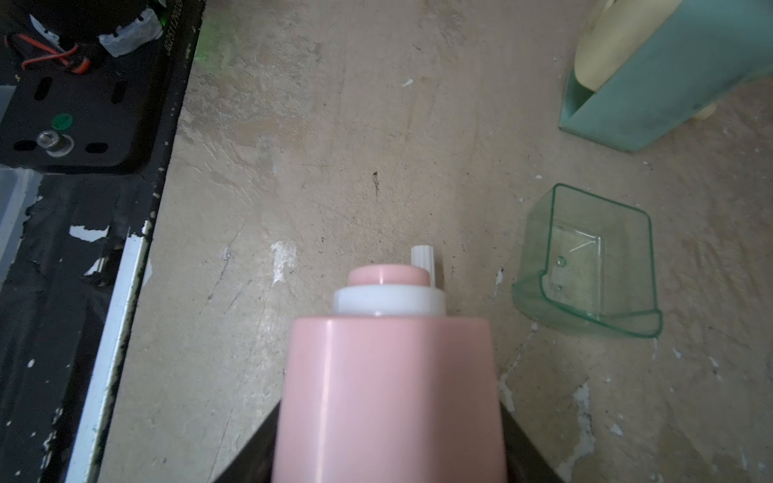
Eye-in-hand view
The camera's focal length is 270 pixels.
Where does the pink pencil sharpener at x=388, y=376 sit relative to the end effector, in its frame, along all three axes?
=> right 0.001 meters, up 0.037 meters, back 0.023 meters
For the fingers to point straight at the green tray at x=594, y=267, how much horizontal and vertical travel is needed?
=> right 0.121 meters, up 0.005 meters
